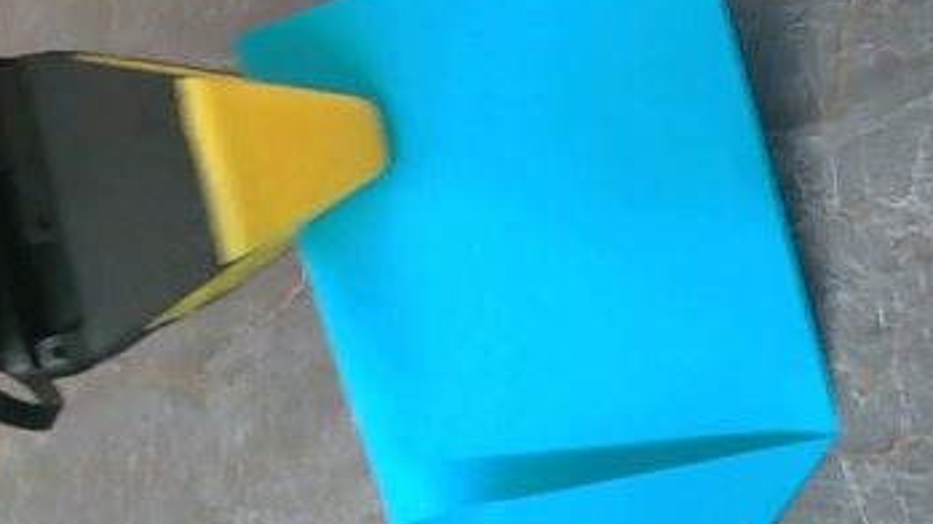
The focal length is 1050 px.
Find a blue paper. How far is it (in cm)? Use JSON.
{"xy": [562, 303], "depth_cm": 19.6}
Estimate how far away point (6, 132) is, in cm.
20.2
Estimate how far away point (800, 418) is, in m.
0.179
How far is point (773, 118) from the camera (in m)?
0.191
